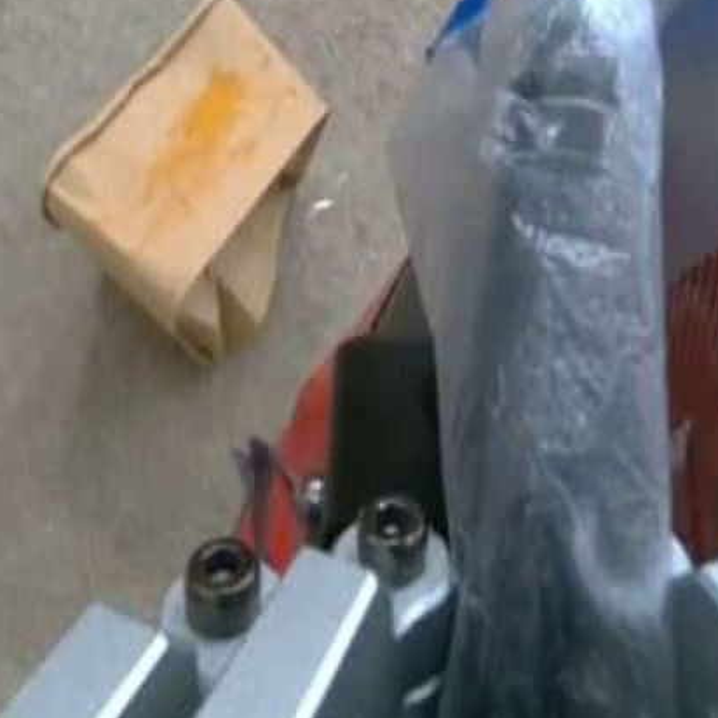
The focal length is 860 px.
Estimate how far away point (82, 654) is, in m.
0.08
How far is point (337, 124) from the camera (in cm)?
53.7
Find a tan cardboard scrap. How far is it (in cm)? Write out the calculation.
Location: (173, 180)
Opposite edges: (118, 279), (307, 84)
Size in pixels = √((307 − 118)² + (279 − 84)²) = 272 px
Physical size ≈ 13.4 cm
Depth = focal length × physical size / size in pixels = 860 × 13.4 / 272 = 42.4 cm
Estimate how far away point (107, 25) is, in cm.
51.8
